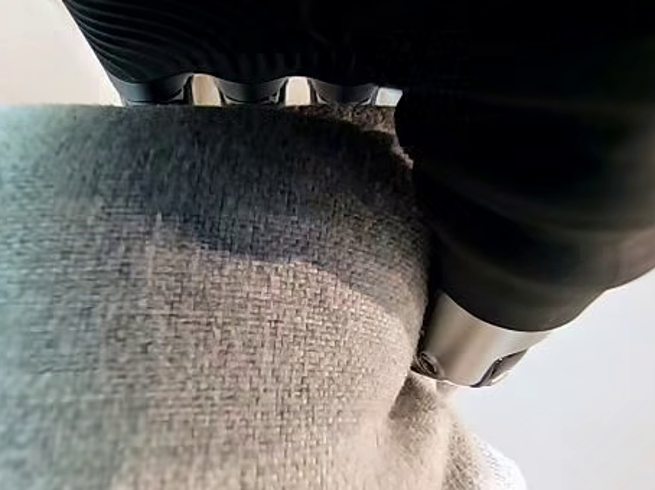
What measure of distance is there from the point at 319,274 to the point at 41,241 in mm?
41

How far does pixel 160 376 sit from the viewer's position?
0.199 ft

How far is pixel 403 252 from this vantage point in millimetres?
72

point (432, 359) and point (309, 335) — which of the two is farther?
point (432, 359)

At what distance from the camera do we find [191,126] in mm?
76

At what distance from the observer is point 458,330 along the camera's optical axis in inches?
3.09

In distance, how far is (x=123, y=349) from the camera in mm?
60

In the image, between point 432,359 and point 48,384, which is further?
point 432,359

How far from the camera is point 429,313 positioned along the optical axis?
8.1 centimetres

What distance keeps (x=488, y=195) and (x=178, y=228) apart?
0.145 feet

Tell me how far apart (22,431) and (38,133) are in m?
0.046

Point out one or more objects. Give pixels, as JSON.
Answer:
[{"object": "cloth", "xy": [183, 412]}]

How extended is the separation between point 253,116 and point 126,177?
2.3cm

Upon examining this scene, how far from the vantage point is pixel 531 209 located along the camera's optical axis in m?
0.058

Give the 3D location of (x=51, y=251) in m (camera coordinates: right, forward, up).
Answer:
(-0.041, 0.064, -0.001)

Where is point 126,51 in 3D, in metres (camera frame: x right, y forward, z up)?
(-0.034, 0.078, 0.032)

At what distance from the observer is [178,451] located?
58 millimetres
